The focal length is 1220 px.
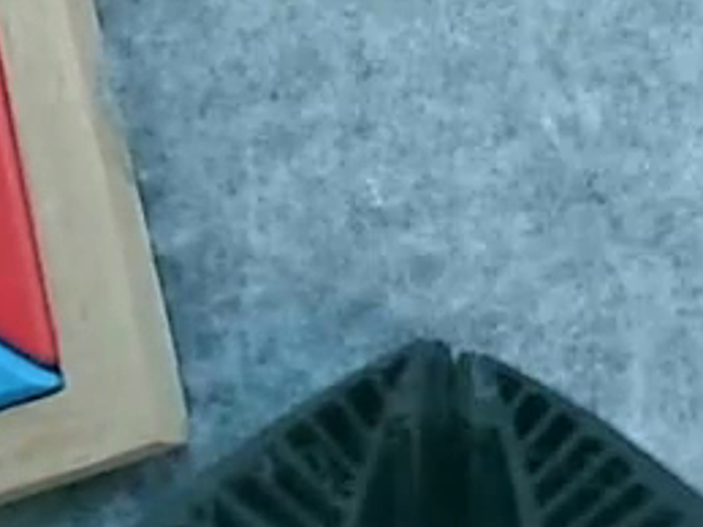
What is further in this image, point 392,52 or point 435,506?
point 392,52

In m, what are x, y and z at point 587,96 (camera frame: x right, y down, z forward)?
(0.029, -0.020, 0.146)

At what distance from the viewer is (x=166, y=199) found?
0.160m

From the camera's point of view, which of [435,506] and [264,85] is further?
[264,85]

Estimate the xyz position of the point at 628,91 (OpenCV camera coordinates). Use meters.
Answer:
(0.033, -0.021, 0.145)

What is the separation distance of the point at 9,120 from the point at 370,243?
0.155 ft

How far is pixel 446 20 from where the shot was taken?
15.2 cm

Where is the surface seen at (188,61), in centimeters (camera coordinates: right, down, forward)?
(-2.1, -2.6, 16.2)

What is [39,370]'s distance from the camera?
152 millimetres

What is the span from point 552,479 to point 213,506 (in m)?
0.029

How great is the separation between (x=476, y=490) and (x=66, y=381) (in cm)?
5.6

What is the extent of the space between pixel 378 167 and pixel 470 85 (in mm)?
15

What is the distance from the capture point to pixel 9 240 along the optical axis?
15.5cm

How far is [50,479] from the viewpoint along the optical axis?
0.498 feet

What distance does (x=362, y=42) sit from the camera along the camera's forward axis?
0.155 meters

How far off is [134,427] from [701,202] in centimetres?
7.1

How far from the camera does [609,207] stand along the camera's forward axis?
0.144 m

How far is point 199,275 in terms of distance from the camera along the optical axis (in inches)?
6.20

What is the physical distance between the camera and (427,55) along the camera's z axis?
6.00 inches

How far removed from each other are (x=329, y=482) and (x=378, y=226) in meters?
0.048
